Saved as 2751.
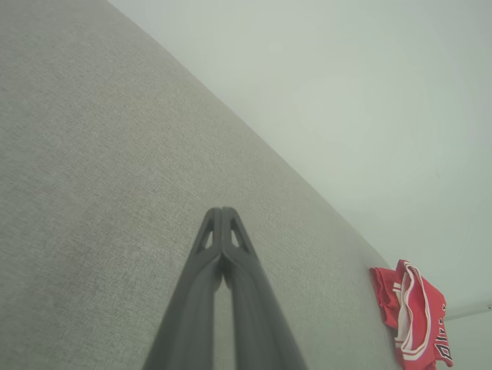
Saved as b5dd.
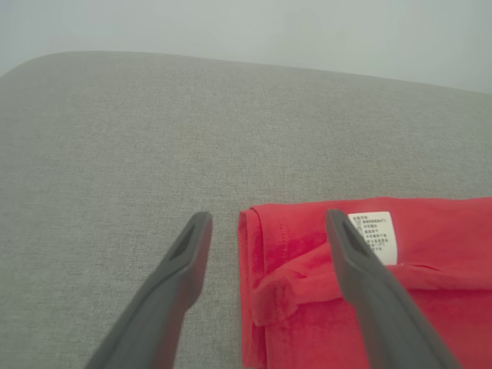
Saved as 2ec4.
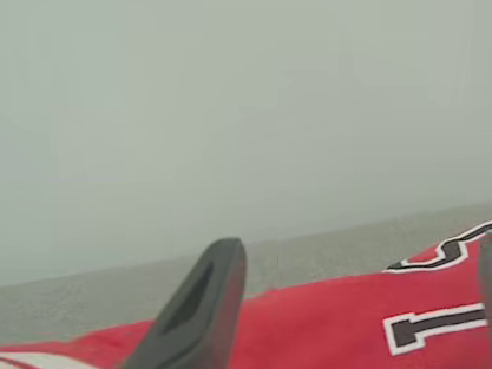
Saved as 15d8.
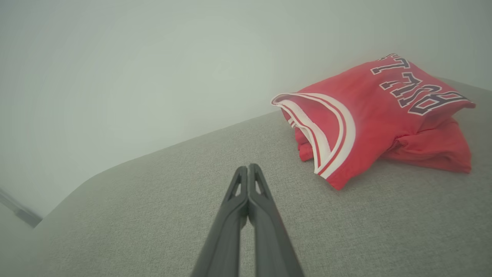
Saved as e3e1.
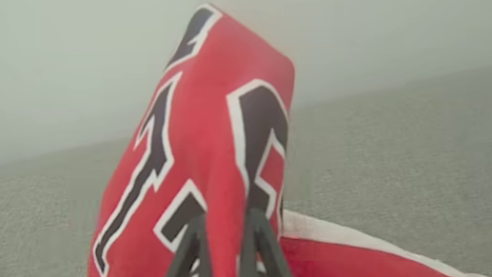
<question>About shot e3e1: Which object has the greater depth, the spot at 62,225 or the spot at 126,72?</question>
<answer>The spot at 126,72</answer>
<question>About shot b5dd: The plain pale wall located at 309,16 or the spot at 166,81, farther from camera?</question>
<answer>The plain pale wall located at 309,16</answer>
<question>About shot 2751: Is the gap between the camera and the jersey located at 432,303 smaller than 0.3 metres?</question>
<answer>No</answer>
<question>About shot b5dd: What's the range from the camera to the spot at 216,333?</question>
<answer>0.164 metres</answer>
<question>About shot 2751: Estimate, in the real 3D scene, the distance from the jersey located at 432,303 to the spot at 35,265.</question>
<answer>0.623 metres</answer>
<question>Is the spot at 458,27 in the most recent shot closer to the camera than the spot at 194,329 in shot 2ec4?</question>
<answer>No</answer>
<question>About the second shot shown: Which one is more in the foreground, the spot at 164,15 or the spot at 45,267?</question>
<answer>The spot at 45,267</answer>
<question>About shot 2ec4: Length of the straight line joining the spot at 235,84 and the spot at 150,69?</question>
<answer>0.073 metres</answer>
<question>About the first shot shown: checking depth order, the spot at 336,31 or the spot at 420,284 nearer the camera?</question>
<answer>The spot at 420,284</answer>
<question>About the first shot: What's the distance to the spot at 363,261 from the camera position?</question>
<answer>0.553 metres</answer>
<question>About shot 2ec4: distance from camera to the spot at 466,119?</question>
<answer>0.547 metres</answer>
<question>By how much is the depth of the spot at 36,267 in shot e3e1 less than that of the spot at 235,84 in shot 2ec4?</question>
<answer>0.190 metres</answer>
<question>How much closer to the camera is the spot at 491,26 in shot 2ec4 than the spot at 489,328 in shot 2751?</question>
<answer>0.638 metres</answer>
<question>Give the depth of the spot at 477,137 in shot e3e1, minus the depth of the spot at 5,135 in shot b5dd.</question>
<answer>0.082 metres</answer>
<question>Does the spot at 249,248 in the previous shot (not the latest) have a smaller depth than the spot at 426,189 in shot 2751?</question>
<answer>Yes</answer>
